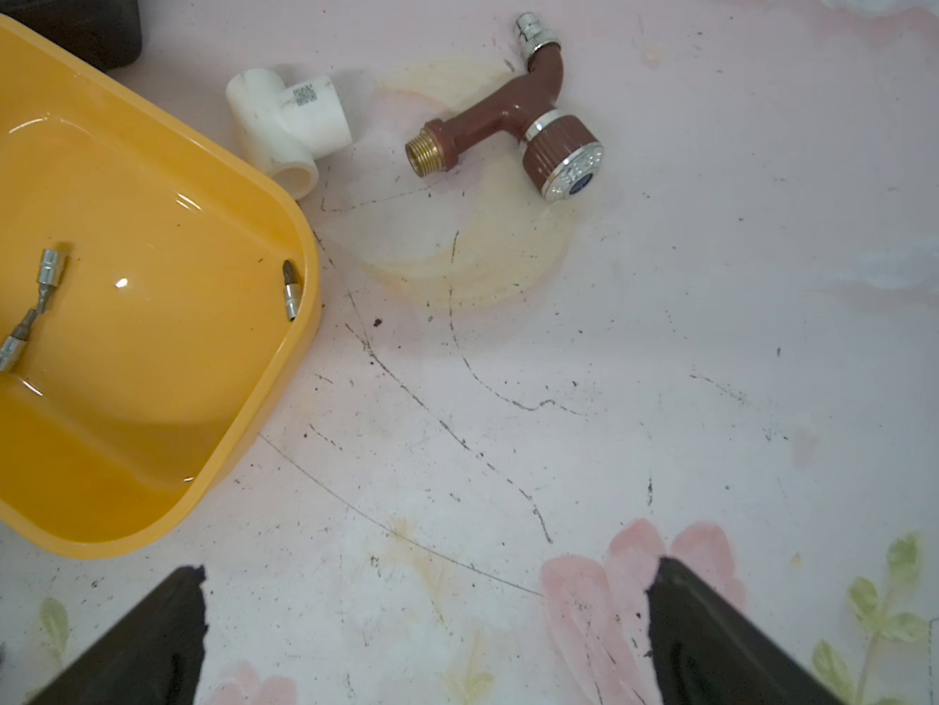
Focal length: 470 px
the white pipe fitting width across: 57 mm
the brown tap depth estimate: 245 mm
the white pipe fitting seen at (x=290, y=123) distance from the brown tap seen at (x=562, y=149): 143 mm
